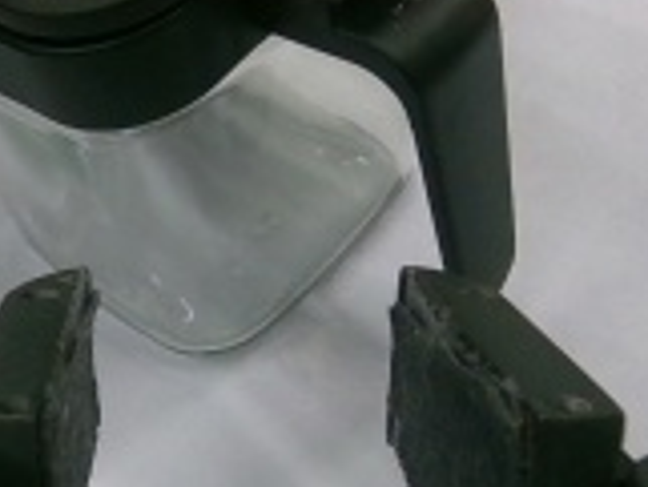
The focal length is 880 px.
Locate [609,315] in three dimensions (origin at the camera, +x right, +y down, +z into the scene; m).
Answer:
(0.051, 0.014, 0.170)

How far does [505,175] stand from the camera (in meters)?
0.140

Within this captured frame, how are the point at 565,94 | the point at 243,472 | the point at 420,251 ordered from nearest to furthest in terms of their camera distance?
the point at 243,472
the point at 420,251
the point at 565,94

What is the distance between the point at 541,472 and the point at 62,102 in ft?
0.242

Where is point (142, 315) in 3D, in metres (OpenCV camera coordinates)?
(-0.038, 0.015, 0.180)

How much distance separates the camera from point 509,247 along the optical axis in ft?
0.486

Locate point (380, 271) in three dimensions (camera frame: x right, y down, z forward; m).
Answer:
(0.011, 0.006, 0.181)

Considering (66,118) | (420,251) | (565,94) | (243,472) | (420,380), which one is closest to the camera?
(420,380)

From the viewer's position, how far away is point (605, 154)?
19.3cm

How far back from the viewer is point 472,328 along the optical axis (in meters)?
0.088

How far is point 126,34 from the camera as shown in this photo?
106 millimetres

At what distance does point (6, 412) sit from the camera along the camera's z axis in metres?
0.063

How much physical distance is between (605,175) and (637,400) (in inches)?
2.01

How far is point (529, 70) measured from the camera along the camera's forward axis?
211 millimetres

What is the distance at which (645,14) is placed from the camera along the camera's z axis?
0.217 metres

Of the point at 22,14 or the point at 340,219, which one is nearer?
the point at 22,14

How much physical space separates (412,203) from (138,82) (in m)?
0.091

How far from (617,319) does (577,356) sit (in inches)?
0.42

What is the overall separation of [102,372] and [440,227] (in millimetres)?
78

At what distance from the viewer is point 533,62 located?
21.2 centimetres

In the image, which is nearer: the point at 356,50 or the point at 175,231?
the point at 356,50

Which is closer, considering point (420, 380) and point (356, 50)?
point (420, 380)

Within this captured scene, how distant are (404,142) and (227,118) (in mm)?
43
